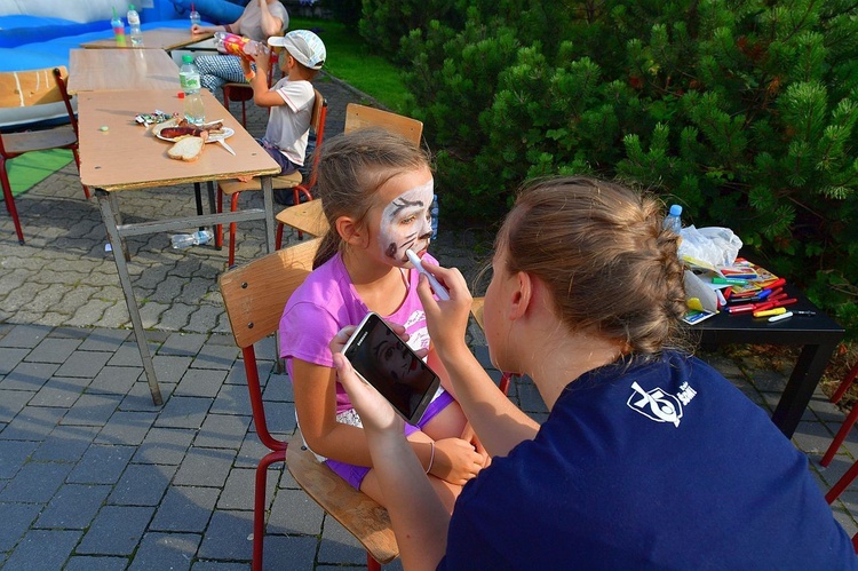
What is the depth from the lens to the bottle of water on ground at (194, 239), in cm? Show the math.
Edges: (170, 243), (213, 236)
True size parallel to the image plane: about 26.4 cm
Apparent size = sqrt((213 - 170)^2 + (243 - 236)^2) = 44 px
Focal length: about 580 px
Depth = focal length * true size / apparent size = 580 * 26.4 / 44 = 348.0 cm
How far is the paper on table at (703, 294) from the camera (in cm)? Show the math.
Edges: (685, 270), (717, 311)
True size parallel to the image plane: about 19.5 cm
Apparent size = sqrt((717 - 685)^2 + (311 - 270)^2) = 52 px
Depth = focal length * true size / apparent size = 580 * 19.5 / 52 = 217.5 cm
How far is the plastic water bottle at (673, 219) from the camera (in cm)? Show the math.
Edges: (677, 204), (675, 234)
True size parallel to the image plane: about 11.9 cm
Apparent size = sqrt((677 - 675)^2 + (234 - 204)^2) = 30 px
Depth = focal length * true size / apparent size = 580 * 11.9 / 30 = 230.1 cm
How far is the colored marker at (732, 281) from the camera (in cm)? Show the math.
Edges: (711, 280), (748, 281)
True size parallel to the image plane: about 14.7 cm
Apparent size = sqrt((748 - 711)^2 + (281 - 280)^2) = 37 px
Depth = focal length * true size / apparent size = 580 * 14.7 / 37 = 230.4 cm
